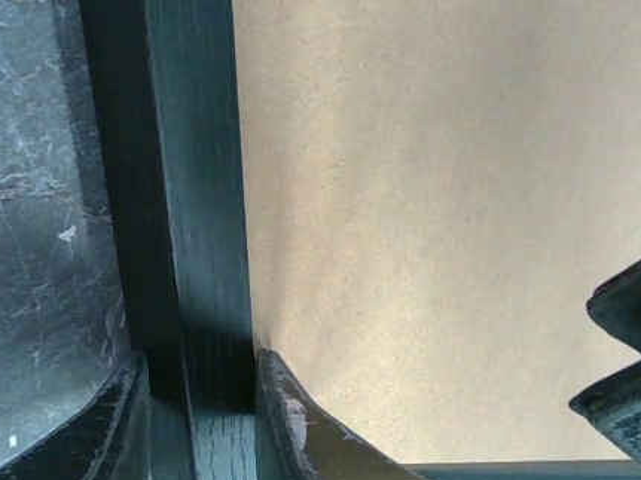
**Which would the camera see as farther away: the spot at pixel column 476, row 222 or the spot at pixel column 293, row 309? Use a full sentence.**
Ranking the spot at pixel column 476, row 222 and the spot at pixel column 293, row 309 by depth, the farther comes out as the spot at pixel column 476, row 222.

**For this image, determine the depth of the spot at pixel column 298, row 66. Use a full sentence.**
The spot at pixel column 298, row 66 appears at a camera distance of 13.5 cm.

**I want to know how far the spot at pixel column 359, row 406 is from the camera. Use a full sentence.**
The camera is separated from the spot at pixel column 359, row 406 by 18.7 cm.

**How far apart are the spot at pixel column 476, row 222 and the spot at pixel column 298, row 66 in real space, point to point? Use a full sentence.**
The vector from the spot at pixel column 476, row 222 to the spot at pixel column 298, row 66 has a length of 8.4 cm.

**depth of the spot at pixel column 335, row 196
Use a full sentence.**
The spot at pixel column 335, row 196 sits 15.2 cm from the camera.

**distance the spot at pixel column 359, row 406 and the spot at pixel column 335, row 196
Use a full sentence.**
The direct distance between the spot at pixel column 359, row 406 and the spot at pixel column 335, row 196 works out to 6.8 cm.

